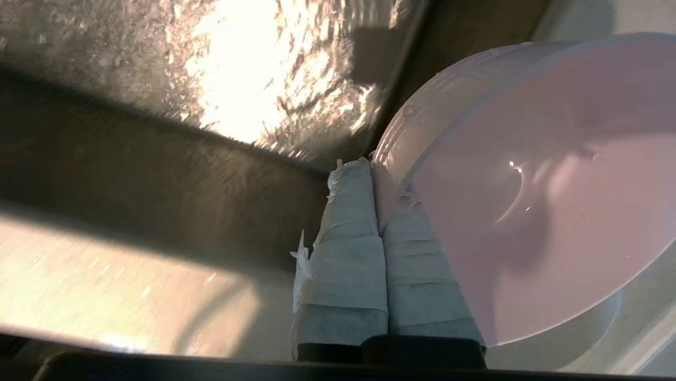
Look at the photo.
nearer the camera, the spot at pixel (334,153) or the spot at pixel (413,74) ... The spot at pixel (413,74).
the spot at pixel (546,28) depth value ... 7.5 inches.
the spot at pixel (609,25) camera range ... 7.3 inches.
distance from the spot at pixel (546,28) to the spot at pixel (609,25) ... 1.2 inches.
